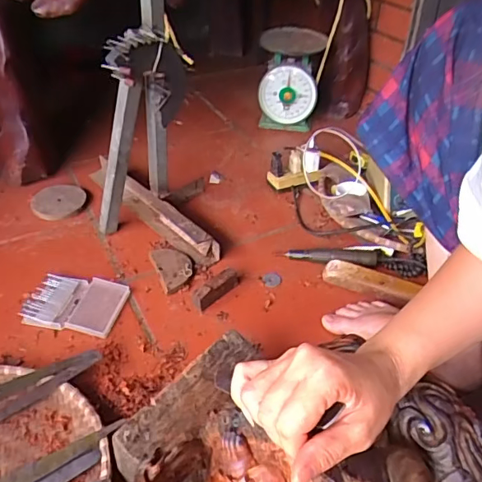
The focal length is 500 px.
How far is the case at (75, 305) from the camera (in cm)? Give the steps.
Endpoints: (29, 295), (121, 311)
Actual size ≈ 14.0 cm
Size in the image = √((121 − 29)² + (311 − 295)²) = 93 px
Distance from the camera = focal length × actual size ÷ size in the image = 500 × 14.0 ÷ 93 = 75.3 cm
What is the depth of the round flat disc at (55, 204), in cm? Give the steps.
Endpoints: (30, 207), (87, 195)
Actual size ≈ 11.0 cm
Size in the image = √((87 − 30)² + (207 − 195)²) = 58 px
Distance from the camera = focal length × actual size ÷ size in the image = 500 × 11.0 ÷ 58 = 94.8 cm
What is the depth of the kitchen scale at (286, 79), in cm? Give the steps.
Endpoints: (296, 26), (286, 130)
Actual size ≈ 24.4 cm
Size in the image = √((296 − 286)² + (130 − 26)²) = 104 px
Distance from the camera = focal length × actual size ÷ size in the image = 500 × 24.4 ÷ 104 = 117.3 cm
